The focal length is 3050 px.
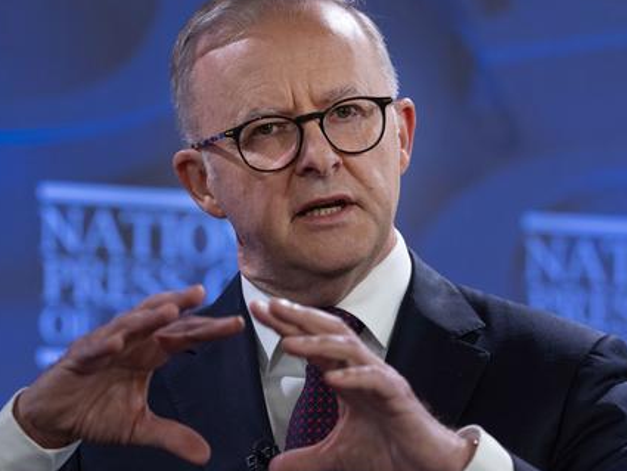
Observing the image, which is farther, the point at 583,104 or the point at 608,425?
the point at 583,104

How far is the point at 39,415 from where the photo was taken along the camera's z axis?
4177 mm

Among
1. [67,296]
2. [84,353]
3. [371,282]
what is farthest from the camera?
[67,296]

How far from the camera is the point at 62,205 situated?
7.29 m

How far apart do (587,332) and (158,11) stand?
3.18 metres

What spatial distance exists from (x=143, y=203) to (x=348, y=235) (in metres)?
2.81

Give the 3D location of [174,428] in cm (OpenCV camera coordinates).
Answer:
(-18, 25, 399)

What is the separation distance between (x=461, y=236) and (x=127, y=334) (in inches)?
159

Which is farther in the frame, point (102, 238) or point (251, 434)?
point (102, 238)

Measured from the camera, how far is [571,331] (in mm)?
4696

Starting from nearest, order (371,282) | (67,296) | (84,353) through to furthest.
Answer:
(84,353) → (371,282) → (67,296)

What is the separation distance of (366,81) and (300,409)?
1.96 feet

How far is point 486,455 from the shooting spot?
3829 millimetres

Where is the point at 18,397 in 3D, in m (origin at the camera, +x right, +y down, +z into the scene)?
(-0.42, 0.23, 4.31)

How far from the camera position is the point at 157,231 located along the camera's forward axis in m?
7.38

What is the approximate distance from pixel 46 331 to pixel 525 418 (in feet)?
9.41

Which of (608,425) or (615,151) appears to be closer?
(608,425)

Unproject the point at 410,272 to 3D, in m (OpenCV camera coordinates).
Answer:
(0.16, 0.06, 4.98)

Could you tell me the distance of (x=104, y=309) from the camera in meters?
7.24

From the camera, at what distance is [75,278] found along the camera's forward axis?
7225mm

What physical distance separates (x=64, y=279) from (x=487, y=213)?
3.92ft

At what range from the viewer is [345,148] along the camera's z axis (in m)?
4.69

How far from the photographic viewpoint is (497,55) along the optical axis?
8041mm
